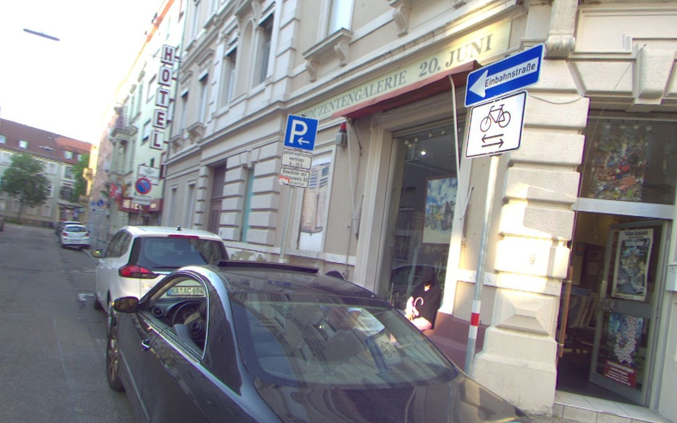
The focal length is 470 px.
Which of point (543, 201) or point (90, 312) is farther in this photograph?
point (90, 312)

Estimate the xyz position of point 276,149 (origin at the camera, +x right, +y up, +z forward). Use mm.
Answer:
(-1468, 1416, 11142)

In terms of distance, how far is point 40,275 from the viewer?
12982mm

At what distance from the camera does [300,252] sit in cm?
945

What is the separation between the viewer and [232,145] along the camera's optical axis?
13937 millimetres

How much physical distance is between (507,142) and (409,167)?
20.4 feet

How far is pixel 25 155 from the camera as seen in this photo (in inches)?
2900

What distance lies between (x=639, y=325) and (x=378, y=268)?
12.0 ft

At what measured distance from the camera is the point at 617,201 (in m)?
5.79

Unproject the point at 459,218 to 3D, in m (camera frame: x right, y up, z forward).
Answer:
(1.60, -0.10, 6.47)

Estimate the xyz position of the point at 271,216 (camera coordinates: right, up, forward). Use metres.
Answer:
(-1.61, -0.13, 11.06)

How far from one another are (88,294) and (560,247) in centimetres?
992

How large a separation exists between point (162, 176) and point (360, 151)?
18494 mm

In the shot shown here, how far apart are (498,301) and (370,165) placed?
3438 millimetres

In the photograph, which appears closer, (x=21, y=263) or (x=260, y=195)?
(x=260, y=195)

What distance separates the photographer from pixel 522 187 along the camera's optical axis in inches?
221

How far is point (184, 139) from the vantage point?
19873 mm

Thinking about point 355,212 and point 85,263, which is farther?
point 85,263

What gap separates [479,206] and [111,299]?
504 centimetres

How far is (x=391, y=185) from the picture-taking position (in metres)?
8.15

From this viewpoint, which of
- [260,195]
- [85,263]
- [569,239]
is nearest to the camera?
[569,239]

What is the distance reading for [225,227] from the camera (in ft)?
44.7

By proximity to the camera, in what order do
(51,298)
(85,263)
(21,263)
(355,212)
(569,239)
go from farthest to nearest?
(85,263) > (21,263) > (51,298) > (355,212) > (569,239)
